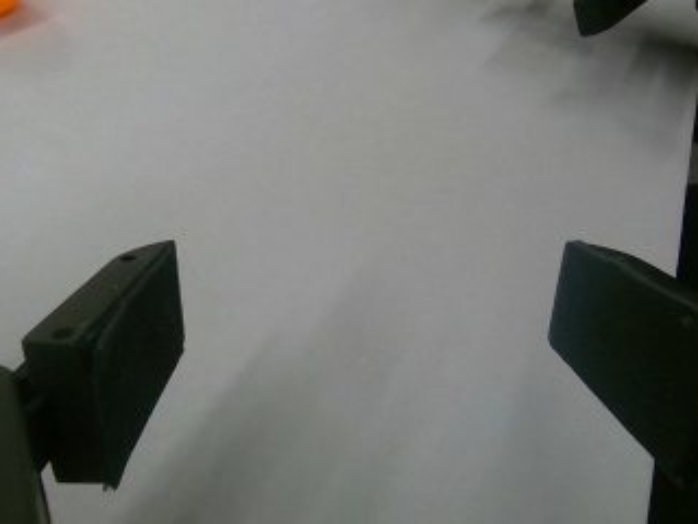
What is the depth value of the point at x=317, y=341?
14.9 cm

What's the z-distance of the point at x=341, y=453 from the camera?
13.1 cm

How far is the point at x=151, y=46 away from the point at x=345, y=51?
9.6 cm

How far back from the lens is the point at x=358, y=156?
20.2 cm

